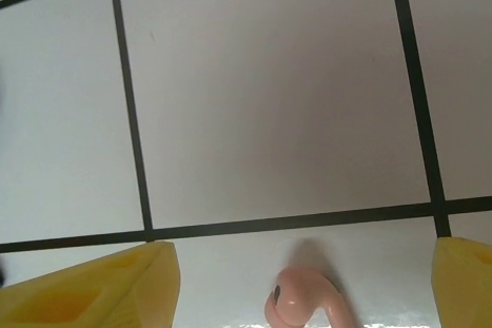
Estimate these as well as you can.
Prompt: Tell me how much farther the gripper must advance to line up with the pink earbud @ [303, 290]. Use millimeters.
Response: 16

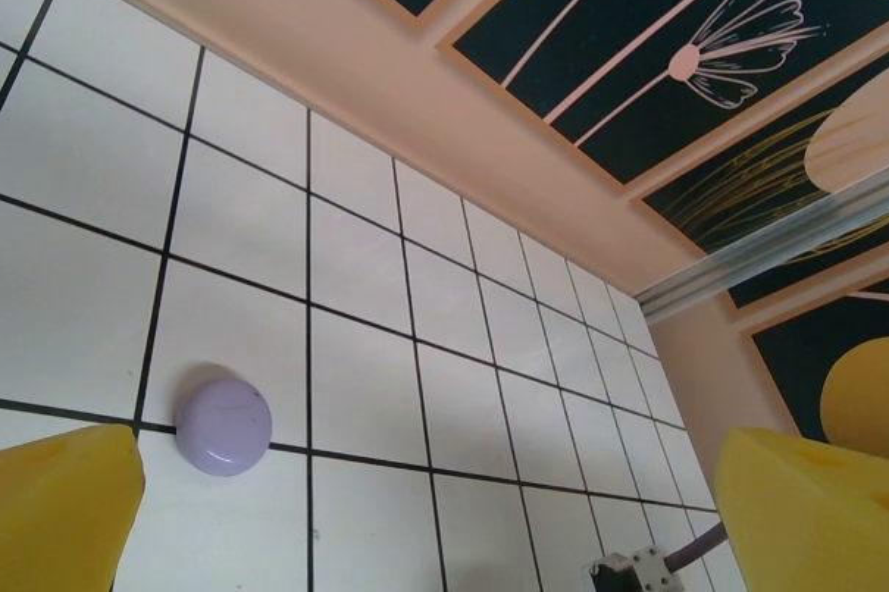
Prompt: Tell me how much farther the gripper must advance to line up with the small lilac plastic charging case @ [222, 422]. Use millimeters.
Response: 147

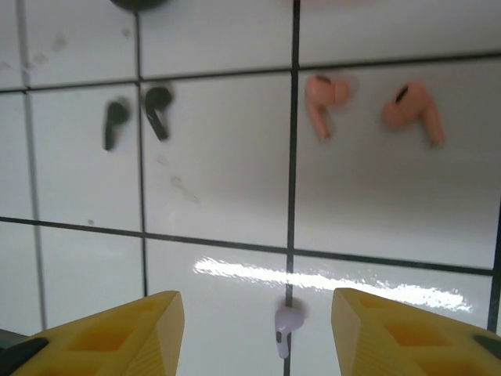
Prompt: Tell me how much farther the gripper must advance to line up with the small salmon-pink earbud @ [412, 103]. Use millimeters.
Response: 74

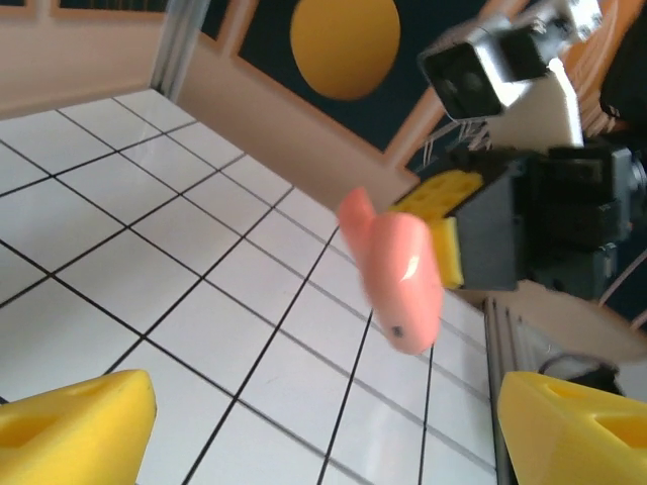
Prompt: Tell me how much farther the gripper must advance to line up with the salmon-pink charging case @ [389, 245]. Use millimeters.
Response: 51

